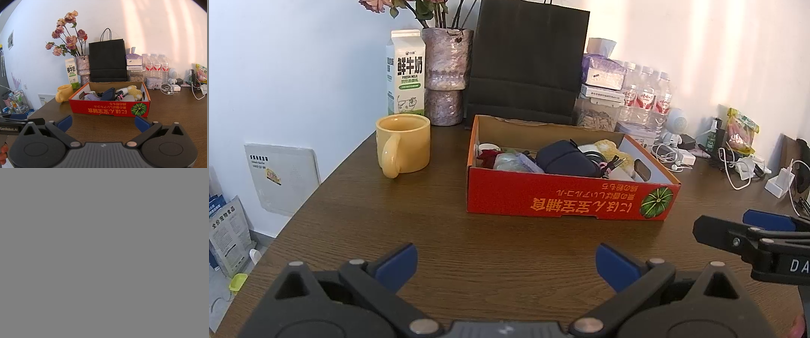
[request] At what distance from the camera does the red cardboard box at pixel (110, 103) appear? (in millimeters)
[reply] 349 millimeters.
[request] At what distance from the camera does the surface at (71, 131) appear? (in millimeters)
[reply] 313 millimeters.
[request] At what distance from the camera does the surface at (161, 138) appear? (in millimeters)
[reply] 55 millimeters.
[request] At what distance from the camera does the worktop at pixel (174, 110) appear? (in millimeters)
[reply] 345 millimeters.
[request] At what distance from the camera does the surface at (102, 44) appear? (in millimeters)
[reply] 596 millimeters.
